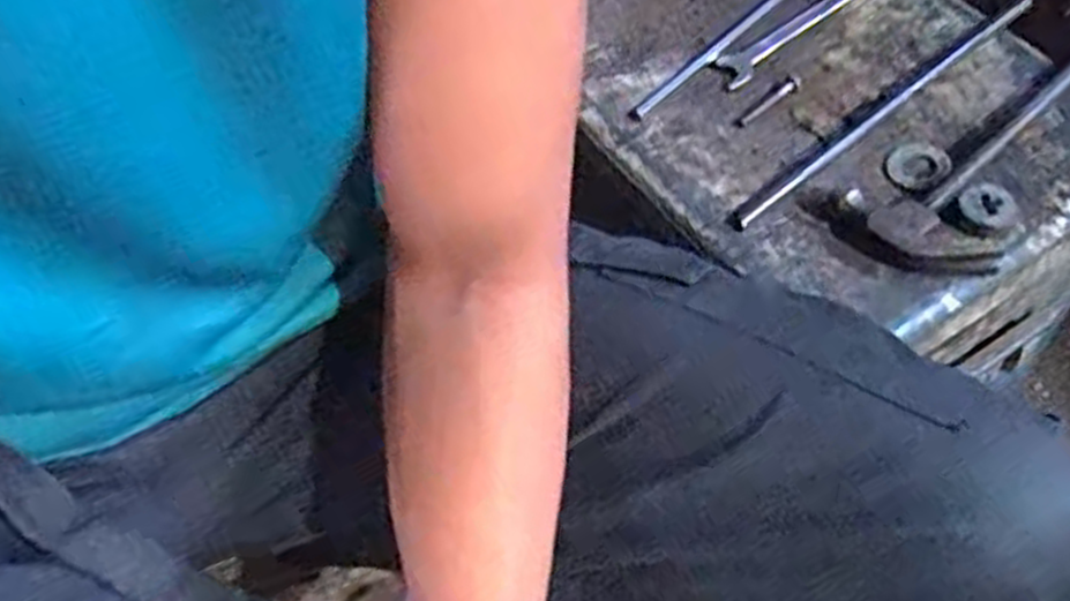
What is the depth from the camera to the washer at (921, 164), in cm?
63.0
